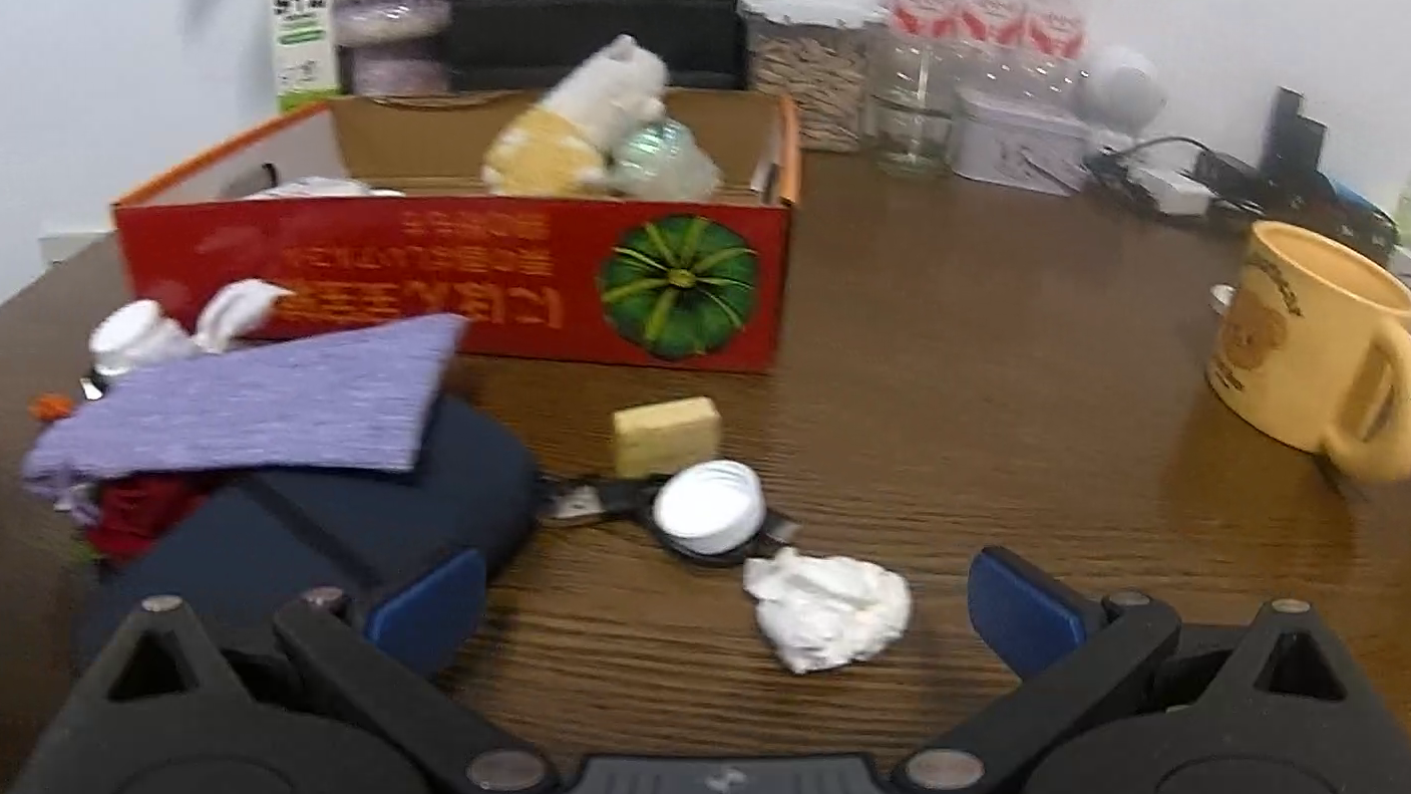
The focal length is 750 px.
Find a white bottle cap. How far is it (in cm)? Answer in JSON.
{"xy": [707, 508], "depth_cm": 20.6}
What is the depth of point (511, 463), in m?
0.204
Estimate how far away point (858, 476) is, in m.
0.245
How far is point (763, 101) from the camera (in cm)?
44.8
